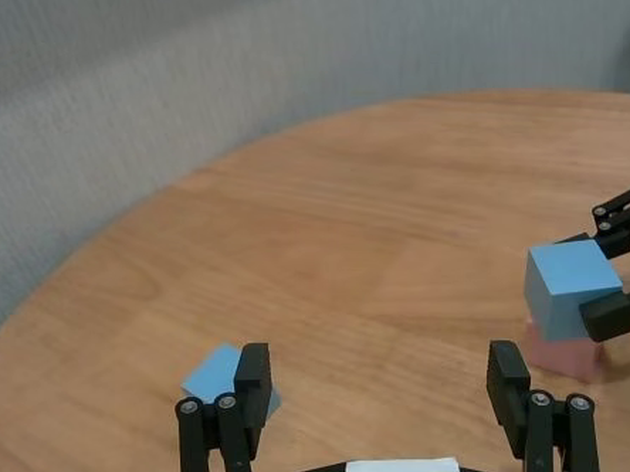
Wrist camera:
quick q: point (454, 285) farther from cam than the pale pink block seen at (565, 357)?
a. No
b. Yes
b.
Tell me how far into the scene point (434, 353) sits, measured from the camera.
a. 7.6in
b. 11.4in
b.
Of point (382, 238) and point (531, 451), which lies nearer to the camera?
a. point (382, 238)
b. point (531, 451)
b.
